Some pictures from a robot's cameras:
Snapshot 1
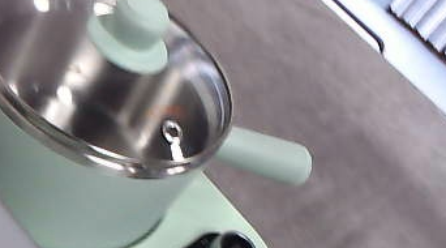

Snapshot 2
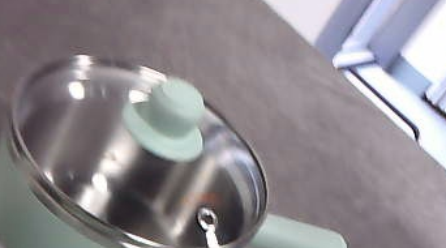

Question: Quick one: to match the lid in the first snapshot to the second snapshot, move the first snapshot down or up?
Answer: Down

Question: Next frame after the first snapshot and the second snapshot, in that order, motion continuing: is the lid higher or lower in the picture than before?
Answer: Lower

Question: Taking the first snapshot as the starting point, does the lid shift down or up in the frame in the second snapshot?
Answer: Down

